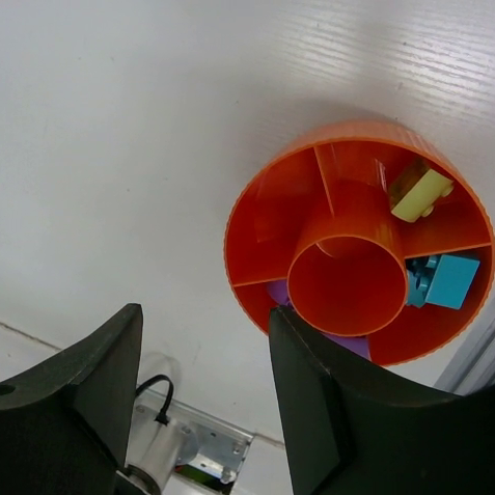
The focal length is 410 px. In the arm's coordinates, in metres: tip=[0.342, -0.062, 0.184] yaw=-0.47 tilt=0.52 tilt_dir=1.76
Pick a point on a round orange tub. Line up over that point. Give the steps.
Round orange tub: pixel (313, 225)
Going straight down, the gripper lands at: (286, 183)
Offset right in the picture ≈ 0.028 m
Offset up in the picture ≈ -0.002 m
Picture right, in the arm's axes = (cos(yaw), sin(yaw)) = (cos(-0.47), sin(-0.47)) = (0.892, -0.453)
Picture up, in the arm's axes = (-sin(yaw), cos(yaw)) = (0.453, 0.892)
Move = offset right × picture right + offset up × picture up = 0.028 × (0.892, -0.453) + (-0.002) × (0.453, 0.892) = (0.024, -0.014) m
New position = tip + move = (0.342, -0.062) + (0.024, -0.014) = (0.366, -0.076) m
Length of the move = √(0.024² + (-0.014)²) = 0.028 m
Lined up before moving (within 0.02 m)? 0.028 ≥ 0.02, so no
